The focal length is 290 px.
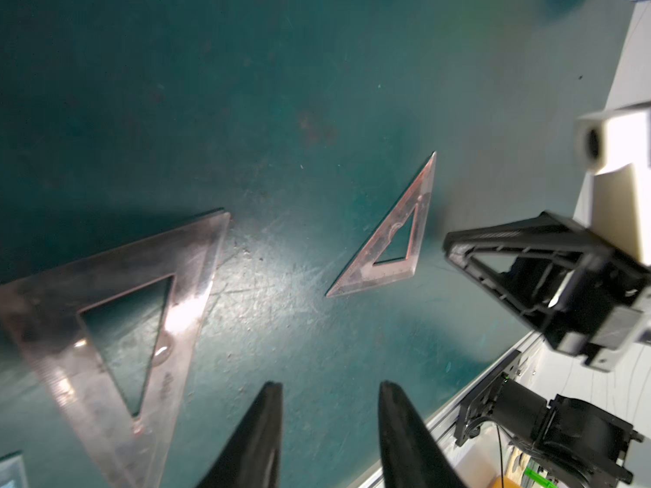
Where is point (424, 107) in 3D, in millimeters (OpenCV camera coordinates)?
(63, -81, 180)

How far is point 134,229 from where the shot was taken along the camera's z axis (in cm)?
10.1

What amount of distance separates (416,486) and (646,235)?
0.20m

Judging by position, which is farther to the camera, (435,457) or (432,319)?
(432,319)

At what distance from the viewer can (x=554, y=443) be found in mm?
354

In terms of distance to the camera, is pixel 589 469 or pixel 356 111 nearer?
pixel 356 111

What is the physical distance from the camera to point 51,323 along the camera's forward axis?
94 mm

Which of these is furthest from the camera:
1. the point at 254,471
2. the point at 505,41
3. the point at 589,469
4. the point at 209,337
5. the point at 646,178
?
the point at 589,469

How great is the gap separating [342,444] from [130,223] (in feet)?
0.68

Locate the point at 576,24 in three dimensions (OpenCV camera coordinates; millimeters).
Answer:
(273, -224, 303)

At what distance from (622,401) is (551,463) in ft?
1.24

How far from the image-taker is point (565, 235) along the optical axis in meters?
0.19

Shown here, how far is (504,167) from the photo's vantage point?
279 mm

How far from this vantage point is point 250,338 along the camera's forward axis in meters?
0.14

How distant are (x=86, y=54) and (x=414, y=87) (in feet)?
0.50

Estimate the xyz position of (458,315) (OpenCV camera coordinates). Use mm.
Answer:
(138, 69, 300)

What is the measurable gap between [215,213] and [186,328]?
0.05 meters

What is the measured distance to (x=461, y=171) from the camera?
0.751 ft

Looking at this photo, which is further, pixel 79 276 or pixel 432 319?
pixel 432 319

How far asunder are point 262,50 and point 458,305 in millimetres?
274

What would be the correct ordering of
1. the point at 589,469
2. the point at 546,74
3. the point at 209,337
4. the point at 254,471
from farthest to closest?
the point at 589,469 → the point at 546,74 → the point at 209,337 → the point at 254,471

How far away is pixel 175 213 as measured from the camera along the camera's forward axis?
10.8 centimetres

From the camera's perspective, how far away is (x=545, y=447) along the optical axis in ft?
1.20
